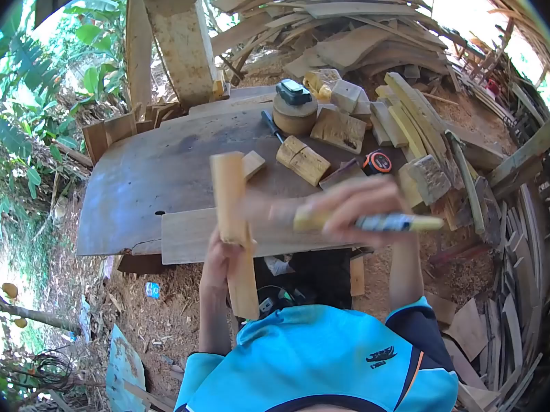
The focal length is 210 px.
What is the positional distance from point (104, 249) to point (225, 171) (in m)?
0.41

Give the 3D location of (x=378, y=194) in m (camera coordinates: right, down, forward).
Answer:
(0.093, -0.011, 0.174)

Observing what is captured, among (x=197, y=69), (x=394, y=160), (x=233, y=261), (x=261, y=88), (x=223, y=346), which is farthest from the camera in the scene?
(x=261, y=88)

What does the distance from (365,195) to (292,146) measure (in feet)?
0.89

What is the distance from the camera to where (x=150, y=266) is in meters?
1.16

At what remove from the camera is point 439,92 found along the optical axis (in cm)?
170.4

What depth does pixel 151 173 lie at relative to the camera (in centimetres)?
45.5

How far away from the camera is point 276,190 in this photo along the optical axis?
431 mm

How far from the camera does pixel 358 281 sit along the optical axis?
1.03m

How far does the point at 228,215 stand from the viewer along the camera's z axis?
0.851 ft

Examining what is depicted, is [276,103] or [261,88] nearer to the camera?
[276,103]

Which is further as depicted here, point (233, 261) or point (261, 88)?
point (261, 88)

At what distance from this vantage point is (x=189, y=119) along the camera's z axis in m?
0.52

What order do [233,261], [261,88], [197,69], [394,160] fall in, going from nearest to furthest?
[233,261]
[394,160]
[197,69]
[261,88]

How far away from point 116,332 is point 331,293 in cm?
189.8

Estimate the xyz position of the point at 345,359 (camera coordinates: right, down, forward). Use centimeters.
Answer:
(8.4, 17.8, 18.8)

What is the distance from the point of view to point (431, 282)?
1012 mm

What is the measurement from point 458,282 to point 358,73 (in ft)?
6.30

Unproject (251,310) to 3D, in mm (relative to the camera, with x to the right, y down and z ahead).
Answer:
(-34, 155, 286)

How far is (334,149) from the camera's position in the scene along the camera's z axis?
460 mm

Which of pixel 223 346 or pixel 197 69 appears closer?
pixel 223 346

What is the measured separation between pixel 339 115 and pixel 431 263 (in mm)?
1181

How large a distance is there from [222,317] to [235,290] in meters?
0.07
